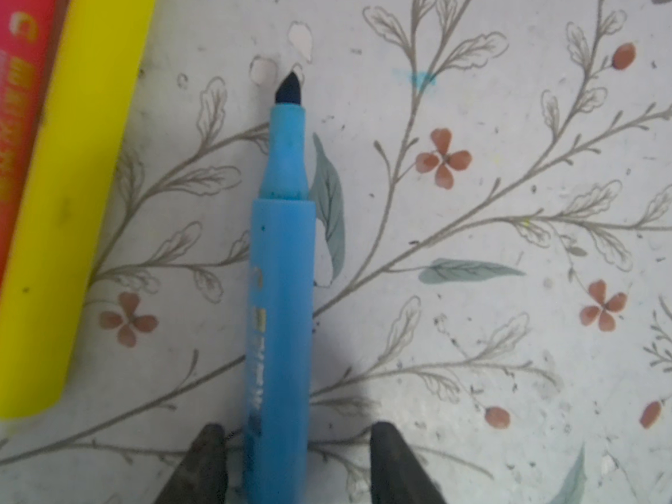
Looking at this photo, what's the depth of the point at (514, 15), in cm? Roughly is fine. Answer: I'd say 10 centimetres.
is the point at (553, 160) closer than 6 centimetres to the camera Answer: No
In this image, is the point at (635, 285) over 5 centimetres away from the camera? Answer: Yes
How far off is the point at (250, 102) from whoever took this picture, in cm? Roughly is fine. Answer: Around 9 centimetres.
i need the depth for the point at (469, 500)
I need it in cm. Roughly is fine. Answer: 12 centimetres from the camera.
